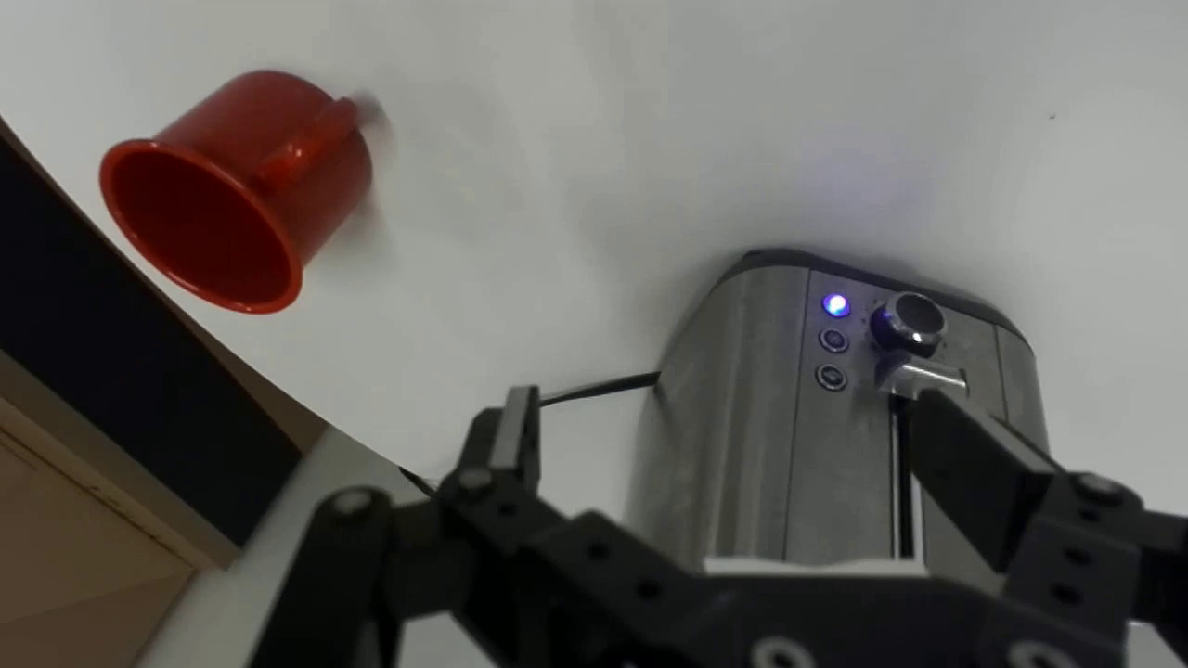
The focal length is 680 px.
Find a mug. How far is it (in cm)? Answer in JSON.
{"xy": [270, 147], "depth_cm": 28.1}
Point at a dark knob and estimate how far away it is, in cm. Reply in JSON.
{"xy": [910, 326], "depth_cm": 26.0}
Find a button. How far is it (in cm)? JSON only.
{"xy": [831, 378], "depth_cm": 25.7}
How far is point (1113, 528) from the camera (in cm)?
10.5
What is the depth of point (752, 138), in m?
0.278
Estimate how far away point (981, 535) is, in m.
0.134
